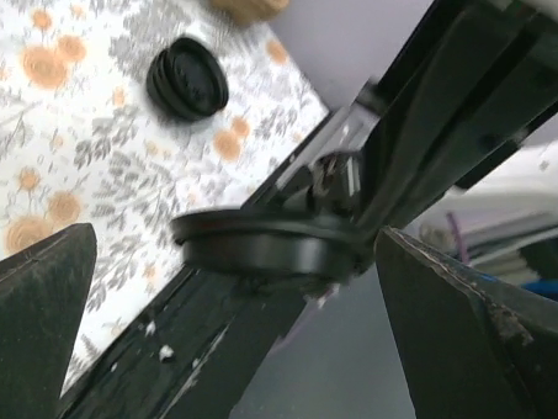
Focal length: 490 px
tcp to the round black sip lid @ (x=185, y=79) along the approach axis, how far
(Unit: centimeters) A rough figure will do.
Approx. 34cm.
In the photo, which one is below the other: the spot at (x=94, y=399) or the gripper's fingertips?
The spot at (x=94, y=399).
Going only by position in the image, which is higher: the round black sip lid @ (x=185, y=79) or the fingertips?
The round black sip lid @ (x=185, y=79).
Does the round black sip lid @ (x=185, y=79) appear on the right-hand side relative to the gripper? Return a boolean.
False
